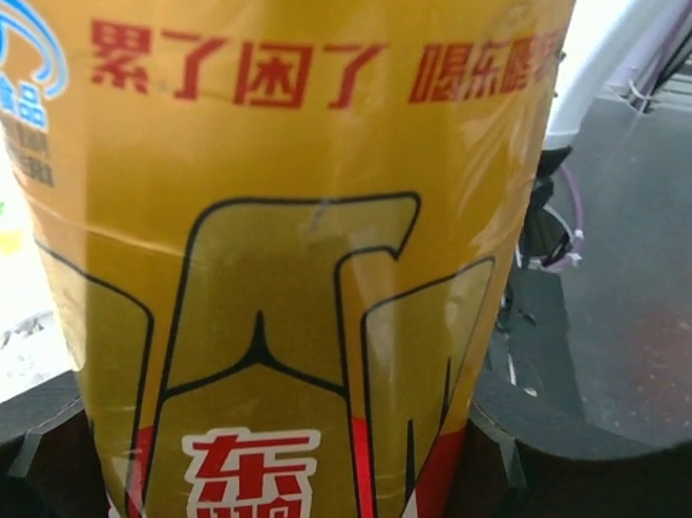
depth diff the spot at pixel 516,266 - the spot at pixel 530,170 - 50.5cm
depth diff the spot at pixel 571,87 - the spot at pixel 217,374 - 35.8cm
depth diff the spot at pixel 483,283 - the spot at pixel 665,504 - 2.8cm
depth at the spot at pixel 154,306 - 6.0cm
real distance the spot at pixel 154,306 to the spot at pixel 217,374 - 1.1cm
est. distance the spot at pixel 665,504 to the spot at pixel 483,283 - 3.3cm
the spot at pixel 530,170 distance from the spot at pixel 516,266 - 52.7cm
